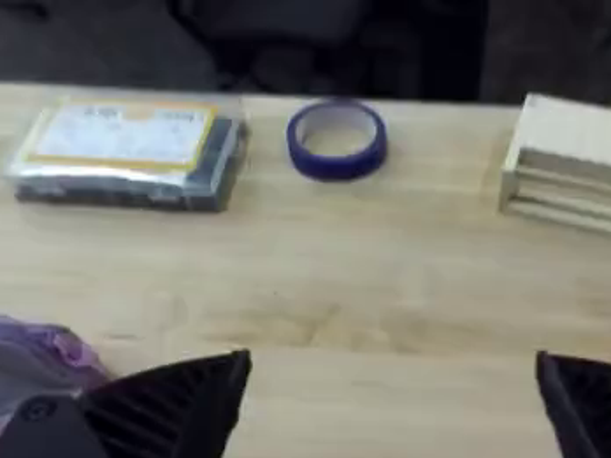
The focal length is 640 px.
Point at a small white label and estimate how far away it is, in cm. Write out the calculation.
Position in the image: (146, 134)
Edge pixels: (42, 129), (202, 137)
Size in pixels = √((202 − 42)² + (137 − 129)²) = 160 px
Physical size ≈ 15.0 cm
Depth = focal length × physical size / size in pixels = 640 × 15.0 / 160 = 60.0 cm
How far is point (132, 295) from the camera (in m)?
0.530
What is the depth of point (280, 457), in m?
0.448
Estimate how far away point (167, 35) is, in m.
2.301
